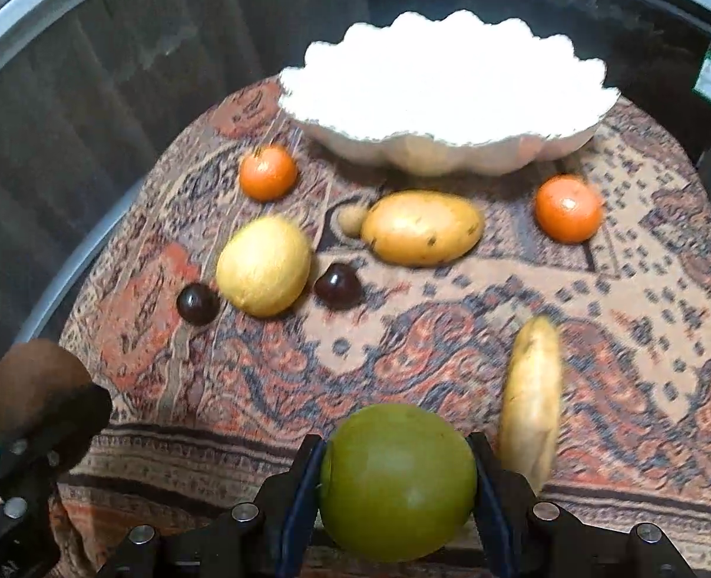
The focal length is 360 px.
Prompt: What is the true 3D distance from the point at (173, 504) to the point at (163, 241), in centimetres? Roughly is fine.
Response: Around 22 centimetres.

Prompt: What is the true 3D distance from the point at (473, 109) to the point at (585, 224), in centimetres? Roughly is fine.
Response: Around 14 centimetres.

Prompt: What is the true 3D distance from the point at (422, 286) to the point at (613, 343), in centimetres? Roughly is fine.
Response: Around 12 centimetres.

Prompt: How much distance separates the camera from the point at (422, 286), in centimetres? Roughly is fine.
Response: Around 22 centimetres.

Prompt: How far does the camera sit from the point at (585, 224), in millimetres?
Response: Around 193 millimetres.

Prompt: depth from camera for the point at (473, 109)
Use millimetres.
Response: Around 270 millimetres.

